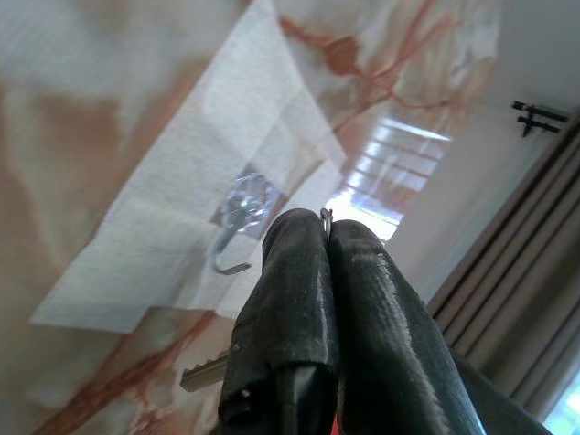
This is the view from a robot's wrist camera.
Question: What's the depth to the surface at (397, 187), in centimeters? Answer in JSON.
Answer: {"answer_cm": 27.6}

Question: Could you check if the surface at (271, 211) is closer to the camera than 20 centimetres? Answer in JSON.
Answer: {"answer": true}

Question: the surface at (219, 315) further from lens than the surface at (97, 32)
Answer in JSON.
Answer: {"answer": true}

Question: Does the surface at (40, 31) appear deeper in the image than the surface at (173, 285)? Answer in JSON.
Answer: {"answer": false}

